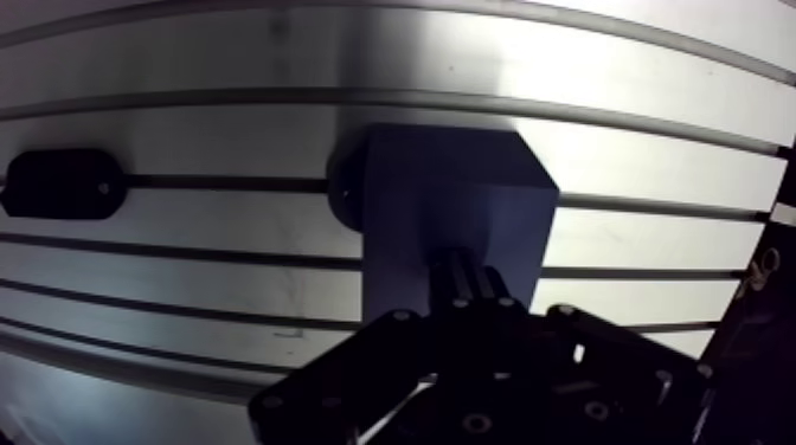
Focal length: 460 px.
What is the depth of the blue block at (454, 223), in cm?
17.9
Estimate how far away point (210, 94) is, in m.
0.224
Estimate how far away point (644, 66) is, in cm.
19.9
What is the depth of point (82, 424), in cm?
37.5
